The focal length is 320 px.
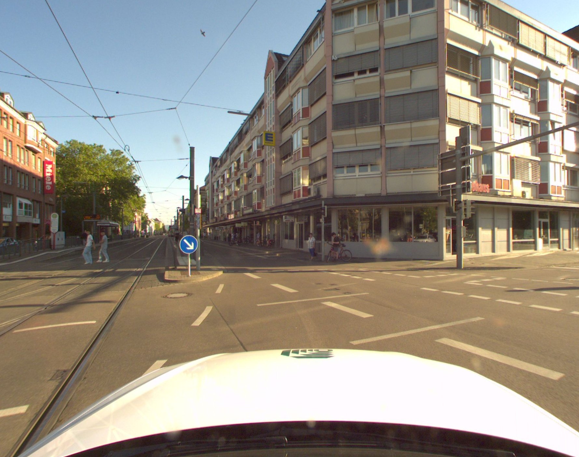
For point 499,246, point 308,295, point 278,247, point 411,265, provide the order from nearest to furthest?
point 308,295
point 411,265
point 499,246
point 278,247

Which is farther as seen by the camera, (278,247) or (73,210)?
(73,210)

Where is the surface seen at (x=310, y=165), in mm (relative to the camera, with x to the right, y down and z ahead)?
(1592, -4572, 23337)

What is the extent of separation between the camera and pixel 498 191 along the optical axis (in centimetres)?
1934

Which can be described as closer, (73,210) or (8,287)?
(8,287)

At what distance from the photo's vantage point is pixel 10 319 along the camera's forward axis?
5944 millimetres

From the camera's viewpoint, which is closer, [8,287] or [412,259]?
[8,287]

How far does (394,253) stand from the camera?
19.1 m

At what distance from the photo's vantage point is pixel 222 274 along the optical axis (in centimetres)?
1154

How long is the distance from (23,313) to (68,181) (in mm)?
69905

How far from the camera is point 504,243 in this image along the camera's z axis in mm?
20533

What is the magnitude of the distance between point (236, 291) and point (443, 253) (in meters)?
14.1

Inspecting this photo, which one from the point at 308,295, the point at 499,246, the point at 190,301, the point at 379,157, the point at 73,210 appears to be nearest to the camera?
the point at 190,301

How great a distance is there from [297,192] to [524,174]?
1632 cm

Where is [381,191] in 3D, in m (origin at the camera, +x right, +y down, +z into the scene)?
(5.59, -2.19, 18.81)

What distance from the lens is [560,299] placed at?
6910 millimetres

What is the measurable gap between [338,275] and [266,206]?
22146mm

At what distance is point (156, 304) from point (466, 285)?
8250 millimetres

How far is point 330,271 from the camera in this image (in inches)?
503

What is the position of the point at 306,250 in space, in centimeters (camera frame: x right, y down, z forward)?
(134, 169, 2408)

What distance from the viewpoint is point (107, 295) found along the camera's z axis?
25.9ft

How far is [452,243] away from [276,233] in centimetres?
1679

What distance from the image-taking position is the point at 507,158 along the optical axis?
2104cm
